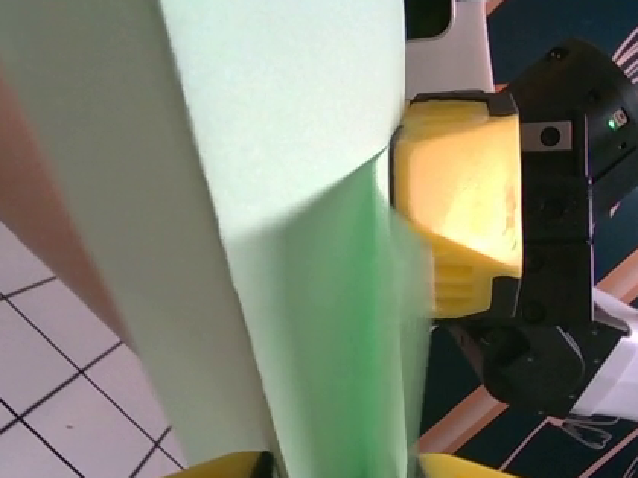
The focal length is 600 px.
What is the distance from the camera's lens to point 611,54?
649 millimetres

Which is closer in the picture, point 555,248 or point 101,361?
point 555,248

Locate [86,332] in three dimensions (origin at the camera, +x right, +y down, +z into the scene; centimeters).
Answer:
(-24.2, 9.8, 62.7)

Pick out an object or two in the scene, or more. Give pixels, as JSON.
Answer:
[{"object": "paper", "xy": [274, 121]}]

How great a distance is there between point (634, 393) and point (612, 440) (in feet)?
1.553

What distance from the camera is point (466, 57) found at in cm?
19.7

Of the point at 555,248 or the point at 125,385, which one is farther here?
the point at 125,385

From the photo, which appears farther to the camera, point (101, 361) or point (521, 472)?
point (521, 472)

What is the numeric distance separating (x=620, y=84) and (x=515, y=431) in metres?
0.575

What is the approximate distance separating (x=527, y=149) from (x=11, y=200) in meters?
0.703

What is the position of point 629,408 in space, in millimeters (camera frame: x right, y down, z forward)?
(161, 88, 304)

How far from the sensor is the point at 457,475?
7.9 centimetres

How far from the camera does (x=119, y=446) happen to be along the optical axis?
53.5 cm

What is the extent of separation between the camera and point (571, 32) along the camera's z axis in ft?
2.136

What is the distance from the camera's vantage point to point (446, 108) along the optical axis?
13.9 cm

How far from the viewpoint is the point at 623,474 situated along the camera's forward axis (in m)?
0.700

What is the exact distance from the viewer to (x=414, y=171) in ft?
0.358

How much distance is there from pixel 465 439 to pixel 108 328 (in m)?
0.441
